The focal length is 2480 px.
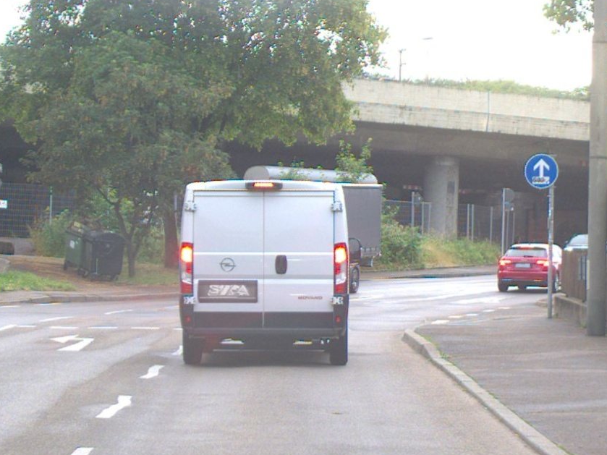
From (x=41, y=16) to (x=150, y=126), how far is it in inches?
298

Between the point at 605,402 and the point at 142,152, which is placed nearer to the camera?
the point at 605,402

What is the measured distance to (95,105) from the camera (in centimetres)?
7174

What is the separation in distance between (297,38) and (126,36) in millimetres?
5301

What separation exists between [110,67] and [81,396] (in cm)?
5026

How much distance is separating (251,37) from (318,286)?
4816cm

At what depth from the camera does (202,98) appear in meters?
71.4

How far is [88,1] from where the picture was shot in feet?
249

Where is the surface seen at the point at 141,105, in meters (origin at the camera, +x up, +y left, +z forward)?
(3.43, 4.61, 70.54)

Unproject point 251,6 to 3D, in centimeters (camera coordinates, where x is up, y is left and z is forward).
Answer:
(663, 158, 7504)

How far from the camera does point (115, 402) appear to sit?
22.5 m

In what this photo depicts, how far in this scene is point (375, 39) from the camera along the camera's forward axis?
78066mm

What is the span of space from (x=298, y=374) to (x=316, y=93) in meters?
50.3

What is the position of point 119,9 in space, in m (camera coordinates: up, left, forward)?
(6.50, 5.52, 74.61)

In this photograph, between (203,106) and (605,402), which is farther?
(203,106)

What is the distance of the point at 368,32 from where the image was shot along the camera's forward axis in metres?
77.8

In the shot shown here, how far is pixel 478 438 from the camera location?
19.5 metres

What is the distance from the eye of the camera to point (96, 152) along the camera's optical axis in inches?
2792

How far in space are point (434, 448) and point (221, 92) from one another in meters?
53.4

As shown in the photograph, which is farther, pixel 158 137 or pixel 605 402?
pixel 158 137

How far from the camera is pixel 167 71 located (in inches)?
2808
